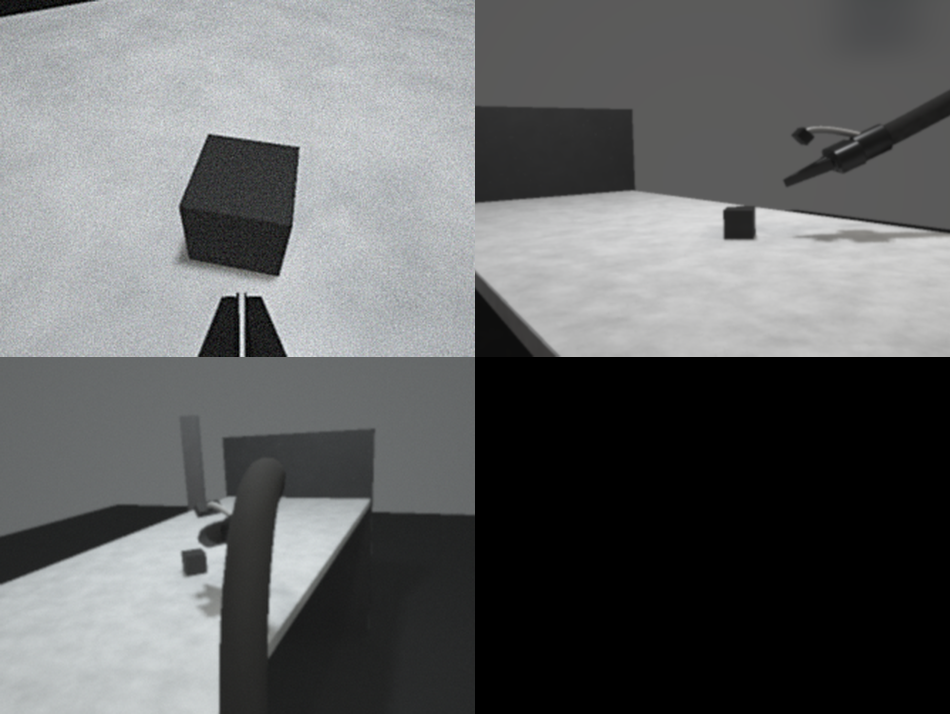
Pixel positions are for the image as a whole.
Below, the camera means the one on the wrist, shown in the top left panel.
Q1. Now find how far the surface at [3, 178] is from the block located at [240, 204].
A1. 8.1 inches.

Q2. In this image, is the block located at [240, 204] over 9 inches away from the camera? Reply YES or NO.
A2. NO.

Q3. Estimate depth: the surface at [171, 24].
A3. 17.5 inches.

